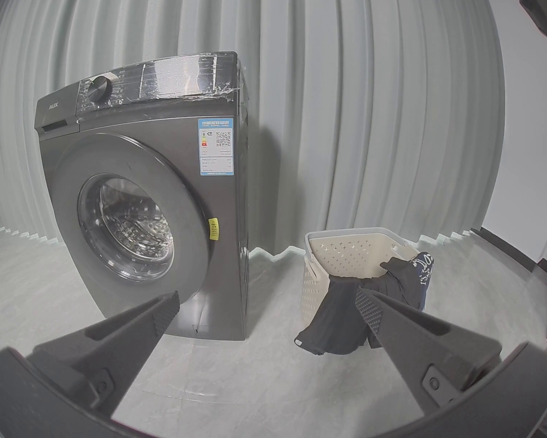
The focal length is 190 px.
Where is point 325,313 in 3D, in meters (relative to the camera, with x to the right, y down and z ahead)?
(0.141, 0.257, 0.480)

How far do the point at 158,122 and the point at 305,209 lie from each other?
0.864m

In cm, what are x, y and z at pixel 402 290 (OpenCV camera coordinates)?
(36.7, 21.1, 46.7)

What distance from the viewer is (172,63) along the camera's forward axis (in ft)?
0.828

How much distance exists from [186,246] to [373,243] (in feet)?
2.314

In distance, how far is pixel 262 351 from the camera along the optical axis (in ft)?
1.970

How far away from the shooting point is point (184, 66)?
0.257 m

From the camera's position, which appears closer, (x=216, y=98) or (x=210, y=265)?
(x=216, y=98)

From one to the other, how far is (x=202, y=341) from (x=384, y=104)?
4.533 feet

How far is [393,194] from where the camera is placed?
1.071m

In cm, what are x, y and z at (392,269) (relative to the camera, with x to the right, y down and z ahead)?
(34.3, 15.0, 49.0)

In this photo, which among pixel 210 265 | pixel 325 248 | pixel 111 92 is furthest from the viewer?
pixel 325 248

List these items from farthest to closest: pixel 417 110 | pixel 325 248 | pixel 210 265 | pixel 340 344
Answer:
pixel 417 110 > pixel 325 248 > pixel 340 344 > pixel 210 265

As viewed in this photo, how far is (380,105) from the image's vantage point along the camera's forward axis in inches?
32.73

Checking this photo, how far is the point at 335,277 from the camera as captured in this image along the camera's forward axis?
467mm

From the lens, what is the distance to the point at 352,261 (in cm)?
77.0

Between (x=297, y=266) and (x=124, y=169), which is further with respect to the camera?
(x=297, y=266)

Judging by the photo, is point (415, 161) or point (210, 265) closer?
point (210, 265)

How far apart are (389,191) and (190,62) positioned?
4.007 ft

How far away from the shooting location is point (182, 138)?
0.316 m

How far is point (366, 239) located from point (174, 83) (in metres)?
0.801

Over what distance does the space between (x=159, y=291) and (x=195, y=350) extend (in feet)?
0.994

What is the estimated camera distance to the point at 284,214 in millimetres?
1006
